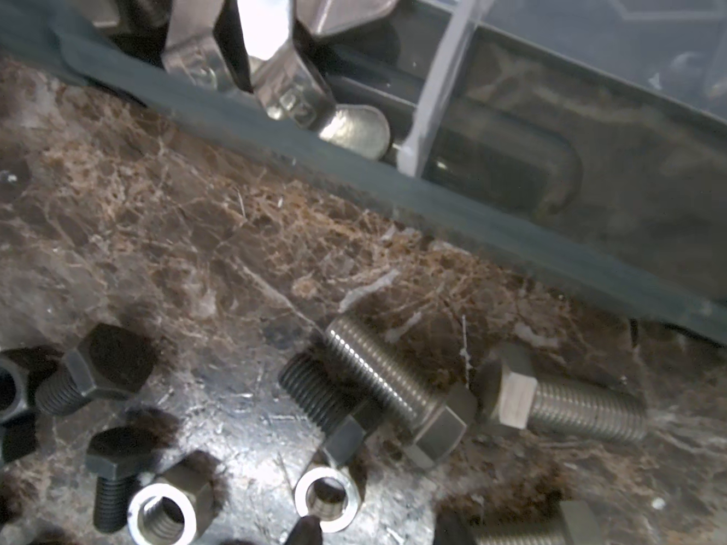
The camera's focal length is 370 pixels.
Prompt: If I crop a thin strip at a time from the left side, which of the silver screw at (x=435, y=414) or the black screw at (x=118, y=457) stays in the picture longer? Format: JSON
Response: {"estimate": "the silver screw"}

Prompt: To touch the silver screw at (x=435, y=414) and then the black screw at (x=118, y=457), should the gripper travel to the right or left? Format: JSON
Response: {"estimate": "left"}

